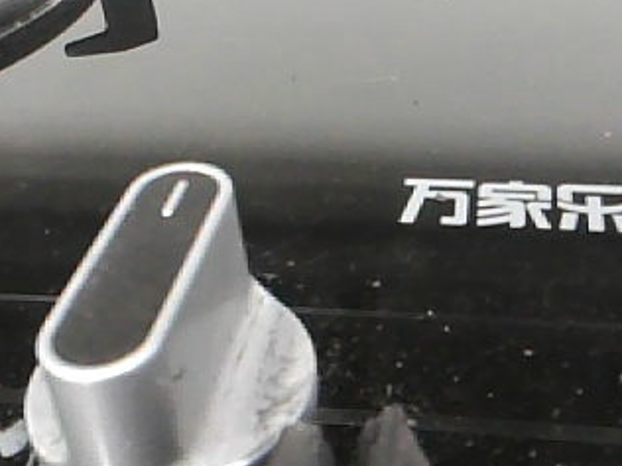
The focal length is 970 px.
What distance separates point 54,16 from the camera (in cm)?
30.2

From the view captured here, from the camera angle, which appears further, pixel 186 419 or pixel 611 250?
pixel 611 250

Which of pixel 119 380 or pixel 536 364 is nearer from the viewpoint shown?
pixel 119 380

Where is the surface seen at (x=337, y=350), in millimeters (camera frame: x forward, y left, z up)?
(178, -5, -22)

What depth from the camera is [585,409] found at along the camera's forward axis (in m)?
0.162

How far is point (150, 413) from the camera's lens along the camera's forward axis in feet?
0.409

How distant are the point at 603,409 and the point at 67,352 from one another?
90 millimetres

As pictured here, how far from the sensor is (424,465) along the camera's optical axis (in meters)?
0.101

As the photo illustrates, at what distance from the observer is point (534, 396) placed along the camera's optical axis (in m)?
0.165

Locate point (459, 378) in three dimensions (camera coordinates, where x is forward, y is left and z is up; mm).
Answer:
(170, -26, -26)

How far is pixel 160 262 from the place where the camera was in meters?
0.134

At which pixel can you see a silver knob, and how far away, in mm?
(158, 347), 122 mm

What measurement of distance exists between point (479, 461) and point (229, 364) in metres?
0.045

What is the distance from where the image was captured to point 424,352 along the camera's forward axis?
17.6cm

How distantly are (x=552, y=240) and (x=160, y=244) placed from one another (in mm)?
93

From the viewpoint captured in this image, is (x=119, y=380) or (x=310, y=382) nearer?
(x=119, y=380)

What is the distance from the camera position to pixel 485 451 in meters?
0.157

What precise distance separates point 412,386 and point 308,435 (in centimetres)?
6.5
